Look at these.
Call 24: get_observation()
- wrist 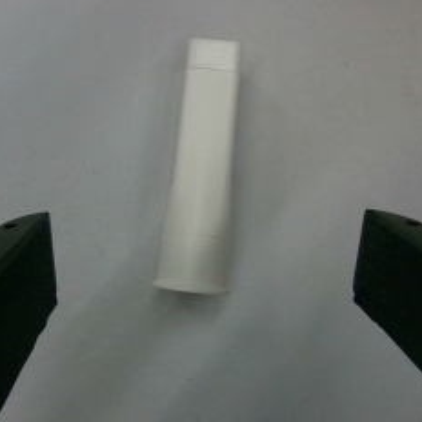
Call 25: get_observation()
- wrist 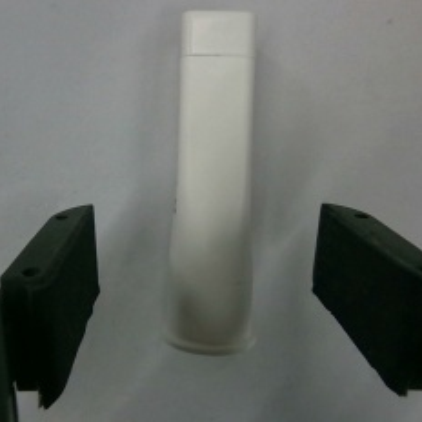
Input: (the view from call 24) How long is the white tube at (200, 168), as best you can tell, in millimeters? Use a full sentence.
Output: Along its longest axis, the white tube at (200, 168) measures 95mm.
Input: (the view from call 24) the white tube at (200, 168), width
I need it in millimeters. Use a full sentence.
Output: The real-world width of the white tube at (200, 168) is close to 21mm.
